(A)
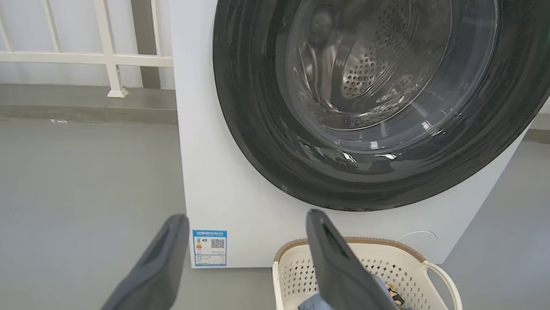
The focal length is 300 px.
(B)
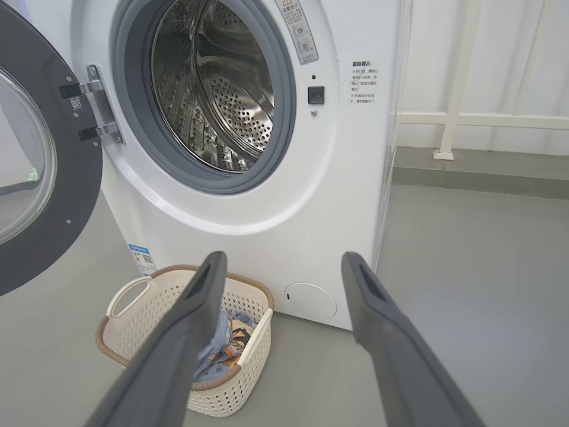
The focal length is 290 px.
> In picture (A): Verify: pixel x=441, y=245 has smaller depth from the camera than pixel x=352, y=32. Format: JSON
{"result": false}
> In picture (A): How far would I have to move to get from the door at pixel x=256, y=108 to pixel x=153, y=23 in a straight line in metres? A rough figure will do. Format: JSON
{"result_m": 0.84}
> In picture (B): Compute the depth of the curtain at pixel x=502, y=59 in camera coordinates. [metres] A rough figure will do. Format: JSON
{"result_m": 0.92}
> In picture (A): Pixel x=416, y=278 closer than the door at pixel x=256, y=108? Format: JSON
{"result": false}
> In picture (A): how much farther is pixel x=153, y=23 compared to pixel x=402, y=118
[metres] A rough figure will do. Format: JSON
{"result_m": 0.52}
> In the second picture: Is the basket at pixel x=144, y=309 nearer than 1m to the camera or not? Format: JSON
{"result": true}
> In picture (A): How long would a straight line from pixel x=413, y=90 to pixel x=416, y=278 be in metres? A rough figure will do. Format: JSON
{"result_m": 0.32}
